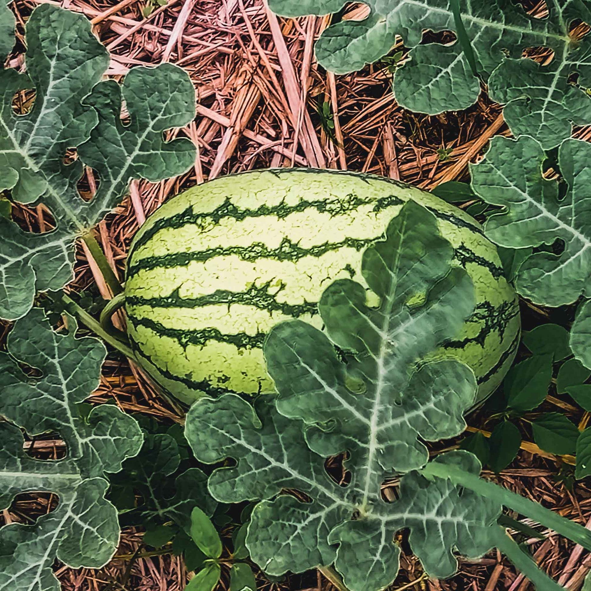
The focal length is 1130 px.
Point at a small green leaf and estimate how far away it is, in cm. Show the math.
Position in the image: (529, 382)
Endpoints: (513, 408), (546, 354)
Apparent span = sqrt((546 - 513)^2 + (408 - 354)^2) = 63 px
Physical span ≈ 5.0 cm
Distance from the camera = focal length * physical span / apparent span = 1130 * 5.0 / 63 = 89.7 cm
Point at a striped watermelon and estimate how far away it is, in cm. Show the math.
Position in the image: (282, 275)
Endpoints: (125, 284), (497, 260)
Apparent span = sqrt((497 - 125)^2 + (284 - 260)^2) = 373 px
Physical span ≈ 27.6 cm
Distance from the camera = focal length * physical span / apparent span = 1130 * 27.6 / 373 = 83.6 cm
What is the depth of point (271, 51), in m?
1.04
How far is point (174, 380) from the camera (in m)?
0.86
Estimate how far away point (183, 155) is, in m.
0.85
